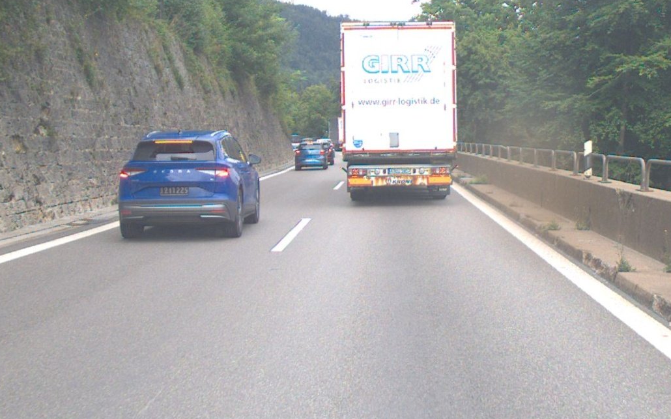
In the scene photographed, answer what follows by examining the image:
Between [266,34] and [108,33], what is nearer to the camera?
[108,33]

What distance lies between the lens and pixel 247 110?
2093 inches

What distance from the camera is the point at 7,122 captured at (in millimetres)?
18716

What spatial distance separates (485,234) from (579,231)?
156cm

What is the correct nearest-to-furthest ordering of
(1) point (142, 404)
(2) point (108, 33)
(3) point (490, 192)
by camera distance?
1. (1) point (142, 404)
2. (3) point (490, 192)
3. (2) point (108, 33)

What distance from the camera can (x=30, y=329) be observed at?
8.73 m

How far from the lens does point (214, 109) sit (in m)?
42.1

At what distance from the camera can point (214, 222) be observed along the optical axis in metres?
14.9

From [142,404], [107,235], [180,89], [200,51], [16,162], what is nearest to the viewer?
[142,404]

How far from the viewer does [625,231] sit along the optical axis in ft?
46.1

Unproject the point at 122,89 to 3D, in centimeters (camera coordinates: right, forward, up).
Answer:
(-551, 2772, 298)

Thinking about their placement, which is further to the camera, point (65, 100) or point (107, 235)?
point (65, 100)

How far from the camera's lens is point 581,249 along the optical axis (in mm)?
13206

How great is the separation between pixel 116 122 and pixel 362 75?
7.01 metres

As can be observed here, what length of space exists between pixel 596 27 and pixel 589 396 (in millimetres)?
49057

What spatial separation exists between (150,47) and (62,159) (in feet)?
39.8

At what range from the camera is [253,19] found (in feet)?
162

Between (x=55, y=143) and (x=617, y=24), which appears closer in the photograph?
(x=55, y=143)

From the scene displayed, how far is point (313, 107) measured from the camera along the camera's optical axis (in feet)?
74.0

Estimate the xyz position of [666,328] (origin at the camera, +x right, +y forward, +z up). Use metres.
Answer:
(2.66, 8.37, -0.91)

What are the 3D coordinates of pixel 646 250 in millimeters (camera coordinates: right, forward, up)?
(3781, 12619, -482)

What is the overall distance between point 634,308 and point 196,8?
1259 inches

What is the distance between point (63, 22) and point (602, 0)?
41.5 meters
